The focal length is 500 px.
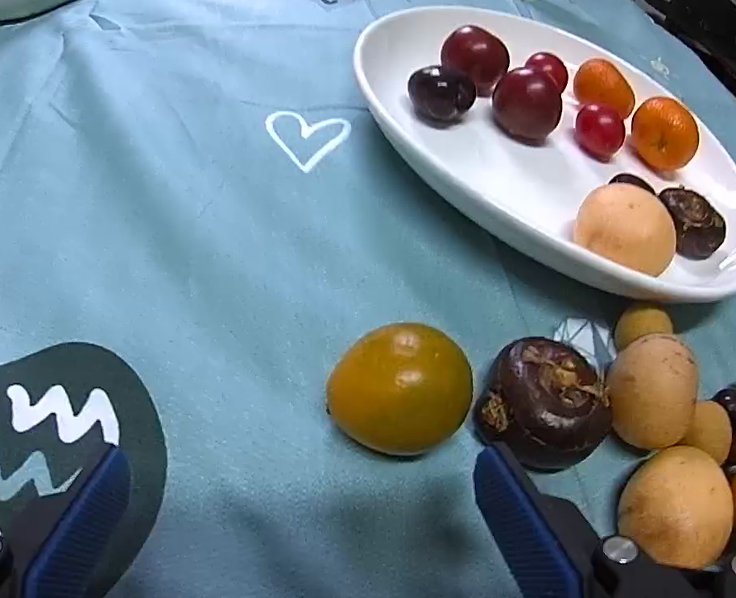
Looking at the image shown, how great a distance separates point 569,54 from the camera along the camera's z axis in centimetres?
31.7

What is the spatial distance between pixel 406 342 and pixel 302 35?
26.6 centimetres

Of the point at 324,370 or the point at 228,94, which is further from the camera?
the point at 228,94

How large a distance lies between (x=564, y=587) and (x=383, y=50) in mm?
264

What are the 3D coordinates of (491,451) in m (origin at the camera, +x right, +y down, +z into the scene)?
(0.030, 0.036, 0.112)

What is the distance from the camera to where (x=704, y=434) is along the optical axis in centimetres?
14.8

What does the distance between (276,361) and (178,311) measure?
0.132 feet

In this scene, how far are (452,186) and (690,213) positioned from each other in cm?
14.1

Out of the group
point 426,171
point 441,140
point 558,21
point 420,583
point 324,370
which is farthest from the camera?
point 558,21

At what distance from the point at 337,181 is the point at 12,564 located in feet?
0.632

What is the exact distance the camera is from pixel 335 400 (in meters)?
0.137

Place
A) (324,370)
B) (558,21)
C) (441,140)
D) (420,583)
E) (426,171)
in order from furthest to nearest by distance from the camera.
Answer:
(558,21), (441,140), (426,171), (324,370), (420,583)

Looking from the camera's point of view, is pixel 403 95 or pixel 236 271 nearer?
pixel 236 271

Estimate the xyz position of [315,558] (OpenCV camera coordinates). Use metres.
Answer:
(-0.013, 0.072, 0.125)

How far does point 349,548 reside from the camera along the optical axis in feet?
0.420

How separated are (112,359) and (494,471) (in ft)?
0.405

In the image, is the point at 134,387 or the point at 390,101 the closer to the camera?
the point at 134,387

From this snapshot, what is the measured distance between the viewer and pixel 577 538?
0.079 meters

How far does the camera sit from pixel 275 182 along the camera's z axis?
21.2cm

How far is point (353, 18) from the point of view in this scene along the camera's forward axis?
0.340 m

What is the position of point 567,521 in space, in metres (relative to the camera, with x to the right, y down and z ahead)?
(0.040, 0.042, 0.084)

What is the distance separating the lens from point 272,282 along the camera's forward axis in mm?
179

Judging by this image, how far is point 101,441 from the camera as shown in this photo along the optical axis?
0.131 meters
